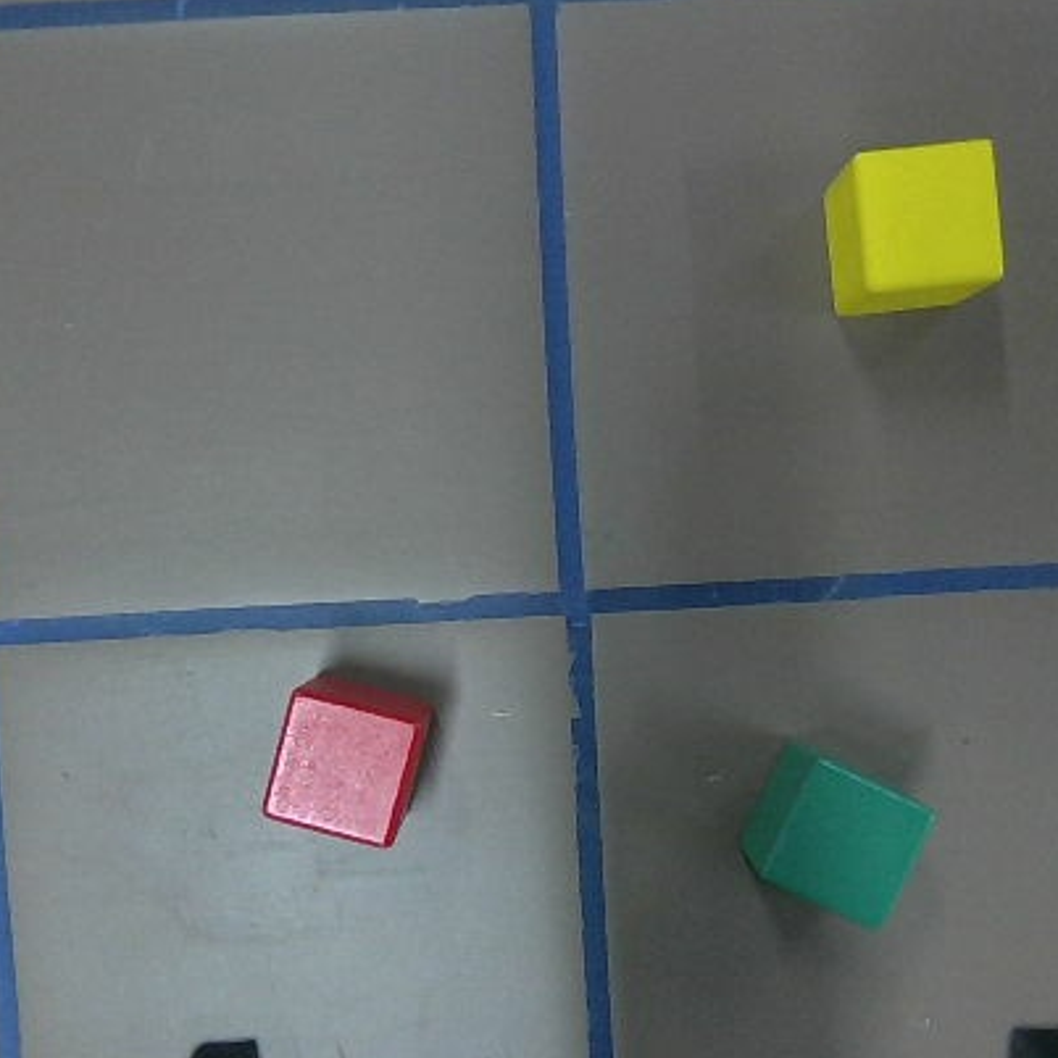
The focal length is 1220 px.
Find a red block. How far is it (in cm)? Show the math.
Pixel: (351, 748)
Edge pixels: (329, 831), (366, 689)
Size in pixels = √((366 - 329)² + (831 - 689)²) = 147 px
True size ≈ 5.4 cm
Depth = focal length × true size / size in pixels = 1220 × 5.4 / 147 = 44.8 cm
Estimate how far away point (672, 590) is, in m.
0.486
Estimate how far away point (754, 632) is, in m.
0.488
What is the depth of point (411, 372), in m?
0.480
